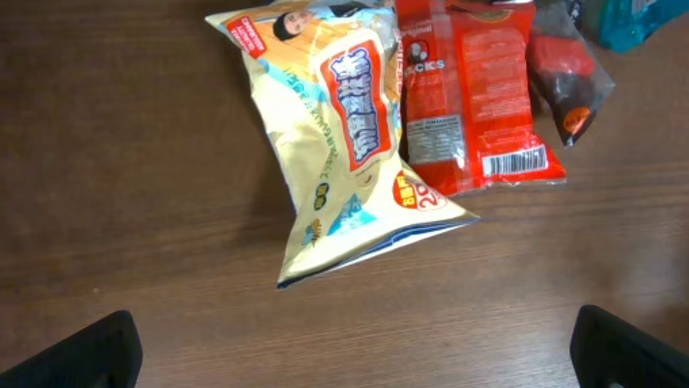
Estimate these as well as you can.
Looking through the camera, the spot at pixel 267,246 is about 32.8 centimetres away.
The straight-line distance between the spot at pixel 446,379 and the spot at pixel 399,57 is 23.7 centimetres.
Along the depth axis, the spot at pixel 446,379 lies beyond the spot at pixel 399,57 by 5.2 centimetres.
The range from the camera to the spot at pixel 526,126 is 28.7 centimetres.
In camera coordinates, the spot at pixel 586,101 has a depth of 31.6 centimetres.
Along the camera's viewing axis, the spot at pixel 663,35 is 36.2 centimetres out.
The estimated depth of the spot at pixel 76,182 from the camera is 31.9 centimetres.
